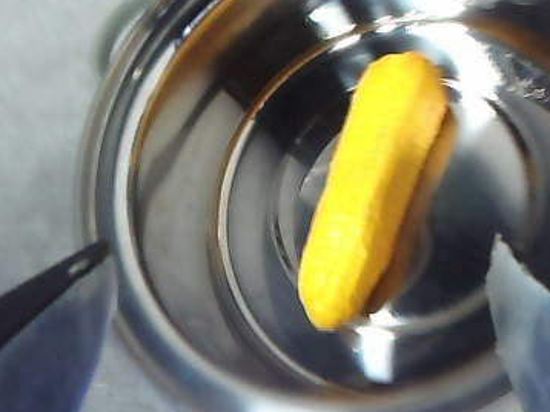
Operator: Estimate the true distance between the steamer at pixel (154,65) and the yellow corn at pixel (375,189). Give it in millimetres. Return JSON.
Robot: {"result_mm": 119}
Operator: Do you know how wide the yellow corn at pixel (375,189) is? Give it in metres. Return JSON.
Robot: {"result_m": 0.039}
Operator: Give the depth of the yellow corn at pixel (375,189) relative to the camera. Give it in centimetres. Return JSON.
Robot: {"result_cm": 30.1}
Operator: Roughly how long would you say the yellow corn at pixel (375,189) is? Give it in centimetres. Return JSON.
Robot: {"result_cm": 13.4}
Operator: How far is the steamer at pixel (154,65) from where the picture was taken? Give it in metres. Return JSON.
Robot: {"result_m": 0.326}
